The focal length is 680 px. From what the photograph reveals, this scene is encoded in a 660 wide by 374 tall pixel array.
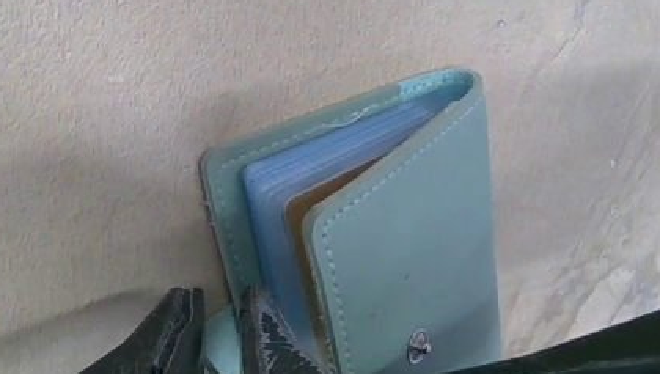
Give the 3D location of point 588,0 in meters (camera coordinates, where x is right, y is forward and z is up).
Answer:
(0.078, 0.215, 0.057)

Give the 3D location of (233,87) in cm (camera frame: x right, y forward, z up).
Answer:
(-2.3, 15.4, 2.3)

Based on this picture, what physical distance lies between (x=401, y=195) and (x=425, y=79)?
4.2 centimetres

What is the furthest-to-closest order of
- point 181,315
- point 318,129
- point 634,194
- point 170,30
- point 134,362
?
point 634,194
point 318,129
point 170,30
point 181,315
point 134,362

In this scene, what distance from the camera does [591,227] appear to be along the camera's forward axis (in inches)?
9.89

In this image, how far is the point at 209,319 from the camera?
167 millimetres

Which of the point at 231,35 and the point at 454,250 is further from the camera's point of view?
the point at 454,250

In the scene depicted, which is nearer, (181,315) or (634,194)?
(181,315)

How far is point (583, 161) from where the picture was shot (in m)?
0.237

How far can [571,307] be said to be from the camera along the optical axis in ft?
0.849

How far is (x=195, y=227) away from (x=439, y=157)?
0.198 feet

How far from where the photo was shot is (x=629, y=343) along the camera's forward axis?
134mm

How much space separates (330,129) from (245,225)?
0.031 metres

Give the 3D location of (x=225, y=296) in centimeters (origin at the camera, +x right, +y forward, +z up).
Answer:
(-2.7, 16.9, -2.8)

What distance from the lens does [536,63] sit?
21.0cm

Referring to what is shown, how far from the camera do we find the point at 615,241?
26.2 cm

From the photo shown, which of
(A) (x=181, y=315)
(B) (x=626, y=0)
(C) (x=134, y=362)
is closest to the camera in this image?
(C) (x=134, y=362)

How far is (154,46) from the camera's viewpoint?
14.1 cm

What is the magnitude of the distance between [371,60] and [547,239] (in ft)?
0.336

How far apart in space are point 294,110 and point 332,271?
0.043m

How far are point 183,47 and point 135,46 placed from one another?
11mm

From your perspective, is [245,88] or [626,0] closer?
[245,88]

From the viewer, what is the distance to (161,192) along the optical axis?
151mm
